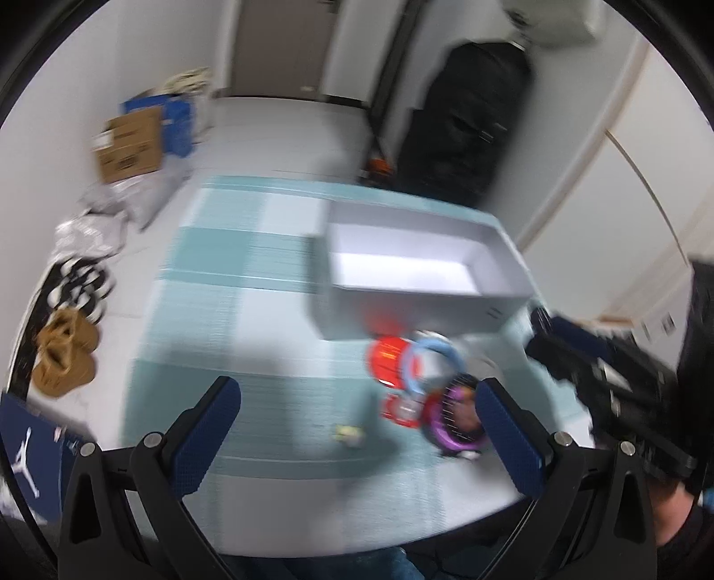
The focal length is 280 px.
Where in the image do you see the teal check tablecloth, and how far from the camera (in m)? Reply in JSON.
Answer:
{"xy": [232, 321], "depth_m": 0.194}

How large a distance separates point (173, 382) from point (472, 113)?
22.03 inches

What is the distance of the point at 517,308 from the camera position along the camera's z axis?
212 mm

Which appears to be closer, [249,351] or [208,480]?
[208,480]

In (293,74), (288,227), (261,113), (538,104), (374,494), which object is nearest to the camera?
(374,494)

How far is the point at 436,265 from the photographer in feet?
0.939

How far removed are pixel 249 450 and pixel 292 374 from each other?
0.202 ft

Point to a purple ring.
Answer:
(450,428)

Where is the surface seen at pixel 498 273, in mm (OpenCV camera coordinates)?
(145, -32, 253)

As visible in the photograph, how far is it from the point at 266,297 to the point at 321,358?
68mm

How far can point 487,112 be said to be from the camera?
1.159 feet

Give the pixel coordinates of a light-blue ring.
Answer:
(431,363)

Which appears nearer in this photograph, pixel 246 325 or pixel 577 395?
pixel 577 395

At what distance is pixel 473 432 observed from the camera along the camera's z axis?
0.156 meters

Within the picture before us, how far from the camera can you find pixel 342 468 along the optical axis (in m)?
0.153

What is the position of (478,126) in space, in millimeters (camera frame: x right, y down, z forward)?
(220, -323, 385)

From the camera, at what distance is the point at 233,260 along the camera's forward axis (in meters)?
0.227

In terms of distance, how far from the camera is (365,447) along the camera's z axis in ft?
0.541

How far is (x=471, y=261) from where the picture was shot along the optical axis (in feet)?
0.969

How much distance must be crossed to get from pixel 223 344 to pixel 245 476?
3.71 inches
